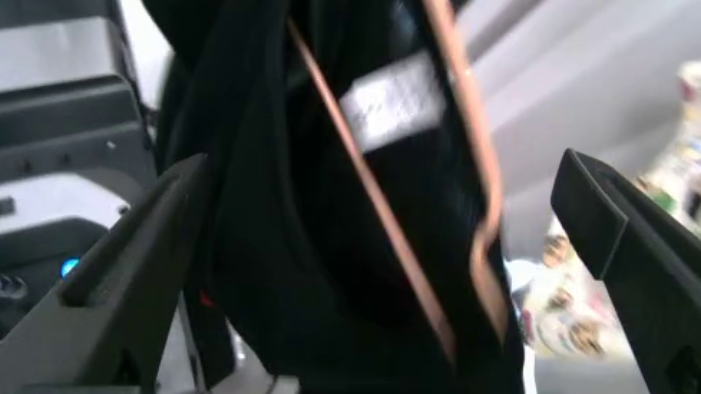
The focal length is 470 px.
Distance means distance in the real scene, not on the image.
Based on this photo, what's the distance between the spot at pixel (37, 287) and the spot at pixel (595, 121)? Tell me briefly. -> roughly 96.9 cm
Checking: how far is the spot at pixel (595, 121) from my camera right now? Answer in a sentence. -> It's about 93.5 cm away.
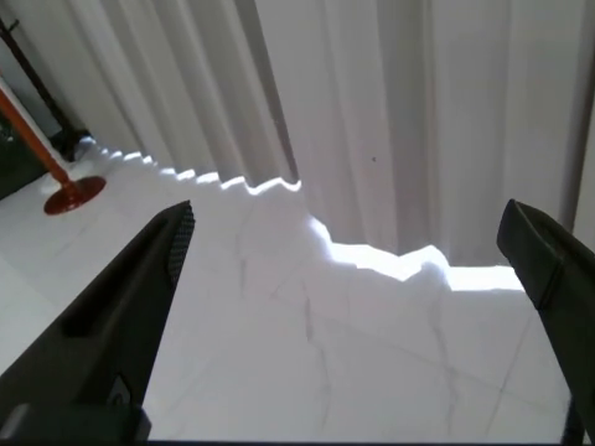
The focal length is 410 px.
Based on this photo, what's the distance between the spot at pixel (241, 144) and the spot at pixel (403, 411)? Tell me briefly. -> roughly 129.5 cm
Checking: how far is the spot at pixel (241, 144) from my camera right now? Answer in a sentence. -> It's about 185.9 cm away.
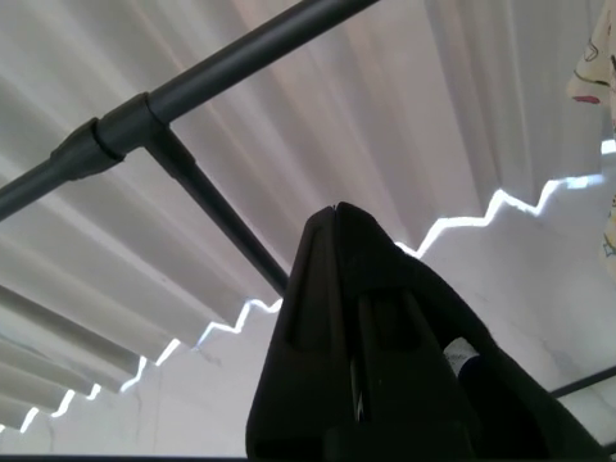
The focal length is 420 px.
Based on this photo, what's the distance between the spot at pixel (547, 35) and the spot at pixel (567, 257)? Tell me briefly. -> roughly 63.1 cm
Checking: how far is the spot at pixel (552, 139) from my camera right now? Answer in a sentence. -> It's about 122.3 cm away.
